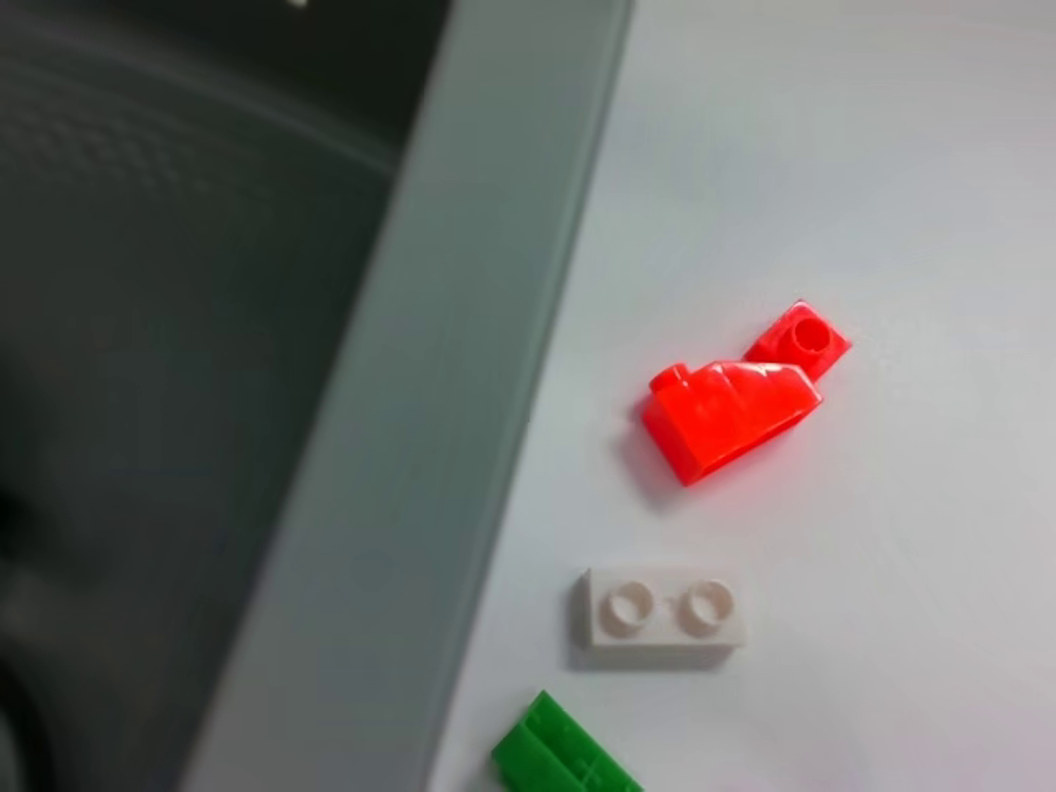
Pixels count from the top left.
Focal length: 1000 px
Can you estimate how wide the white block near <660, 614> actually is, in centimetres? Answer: ~1.7 centimetres
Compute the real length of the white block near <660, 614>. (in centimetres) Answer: ~3.1 centimetres
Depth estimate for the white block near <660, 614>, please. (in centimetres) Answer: ~20.0 centimetres
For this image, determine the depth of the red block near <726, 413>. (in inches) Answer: ~8.4 inches
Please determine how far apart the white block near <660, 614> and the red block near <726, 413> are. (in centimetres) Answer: ~4.5 centimetres
